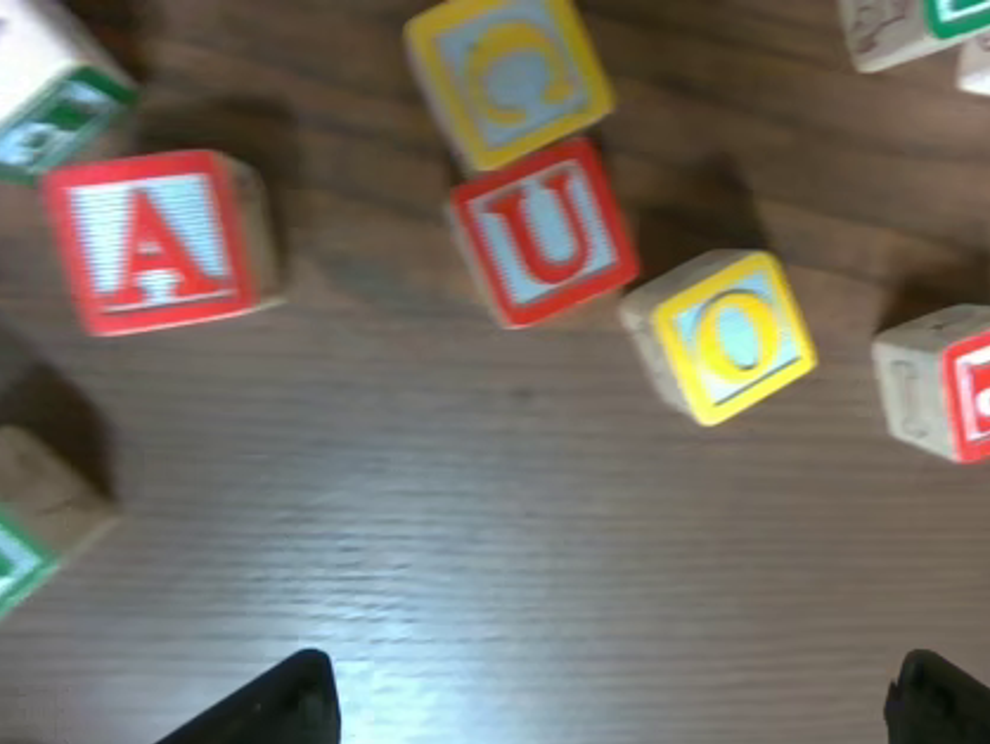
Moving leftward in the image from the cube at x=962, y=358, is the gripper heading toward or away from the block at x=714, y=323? toward
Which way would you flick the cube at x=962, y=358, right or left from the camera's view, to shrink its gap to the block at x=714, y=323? left
